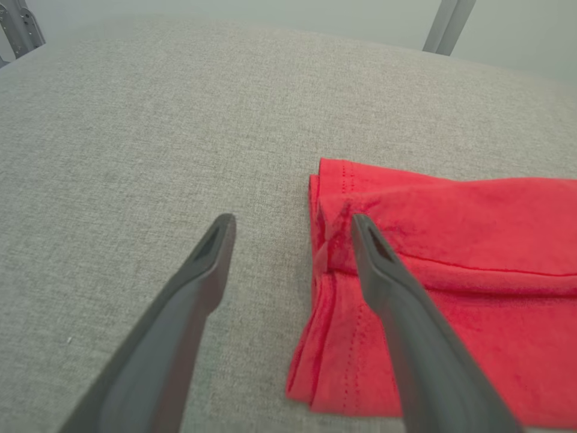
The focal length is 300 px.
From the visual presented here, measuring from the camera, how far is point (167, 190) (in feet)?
0.541

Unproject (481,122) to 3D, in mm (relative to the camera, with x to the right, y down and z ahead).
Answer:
(160, -78, 239)

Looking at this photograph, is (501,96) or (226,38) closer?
(501,96)

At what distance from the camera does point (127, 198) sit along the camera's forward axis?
0.521 feet

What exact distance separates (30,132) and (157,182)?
104mm

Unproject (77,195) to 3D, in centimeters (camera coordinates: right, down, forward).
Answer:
(-11.6, -1.1, 15.7)

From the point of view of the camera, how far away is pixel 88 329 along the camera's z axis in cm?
12.3

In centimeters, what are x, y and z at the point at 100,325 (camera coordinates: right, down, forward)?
(-8.1, 4.7, 12.4)

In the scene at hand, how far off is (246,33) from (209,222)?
0.270m

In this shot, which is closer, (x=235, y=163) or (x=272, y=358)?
(x=272, y=358)

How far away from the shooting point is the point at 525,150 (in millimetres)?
220

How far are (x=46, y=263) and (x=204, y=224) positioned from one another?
7.5 cm

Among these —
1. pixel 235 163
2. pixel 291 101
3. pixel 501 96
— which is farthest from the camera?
pixel 501 96

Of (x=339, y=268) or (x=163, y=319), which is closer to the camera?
(x=163, y=319)

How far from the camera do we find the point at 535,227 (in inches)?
5.85

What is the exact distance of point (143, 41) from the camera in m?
0.289

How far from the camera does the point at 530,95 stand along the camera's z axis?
0.293 meters

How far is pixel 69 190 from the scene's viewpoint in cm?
15.8

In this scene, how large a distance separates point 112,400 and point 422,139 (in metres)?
0.228

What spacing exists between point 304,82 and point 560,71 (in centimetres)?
75.0

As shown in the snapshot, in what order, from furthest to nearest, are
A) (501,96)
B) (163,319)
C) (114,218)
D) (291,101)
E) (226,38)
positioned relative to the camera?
(226,38)
(501,96)
(291,101)
(114,218)
(163,319)

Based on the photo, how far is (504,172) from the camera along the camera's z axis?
201 millimetres

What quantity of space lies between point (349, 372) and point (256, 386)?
0.038m
